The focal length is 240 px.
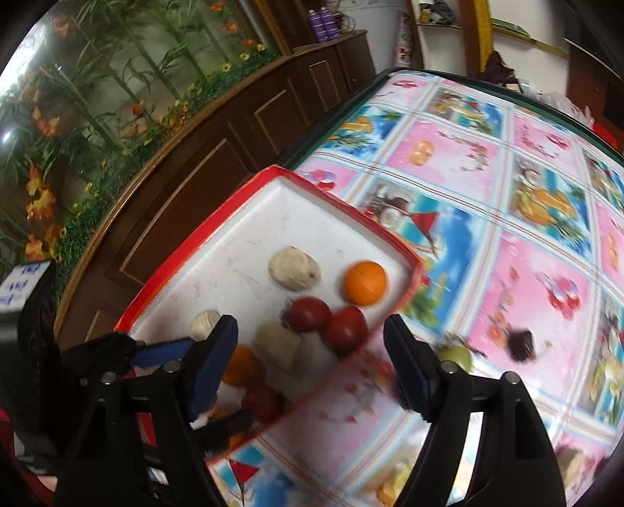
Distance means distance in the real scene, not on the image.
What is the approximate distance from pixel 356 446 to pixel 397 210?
0.212 metres

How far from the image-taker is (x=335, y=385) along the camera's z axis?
0.165 meters

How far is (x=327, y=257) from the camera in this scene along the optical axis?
8.49 inches

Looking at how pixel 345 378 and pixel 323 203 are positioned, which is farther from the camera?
pixel 323 203

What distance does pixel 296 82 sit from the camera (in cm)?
98.9

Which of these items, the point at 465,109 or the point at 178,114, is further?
the point at 178,114

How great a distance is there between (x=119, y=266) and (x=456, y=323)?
3.153ft

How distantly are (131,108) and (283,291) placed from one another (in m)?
0.911

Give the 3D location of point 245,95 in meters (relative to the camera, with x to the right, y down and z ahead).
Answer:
(-0.270, -0.682, 0.823)

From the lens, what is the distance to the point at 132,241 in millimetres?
697

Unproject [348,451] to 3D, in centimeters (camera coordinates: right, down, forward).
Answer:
(2.9, 14.4, 13.4)

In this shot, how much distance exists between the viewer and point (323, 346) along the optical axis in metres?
0.179

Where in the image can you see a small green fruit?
(454, 355)

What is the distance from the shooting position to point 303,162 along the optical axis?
30.6 centimetres

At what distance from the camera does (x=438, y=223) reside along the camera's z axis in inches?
7.94

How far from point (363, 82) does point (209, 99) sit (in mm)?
943

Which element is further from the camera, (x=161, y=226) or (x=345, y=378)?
(x=161, y=226)

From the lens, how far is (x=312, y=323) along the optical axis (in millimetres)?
169
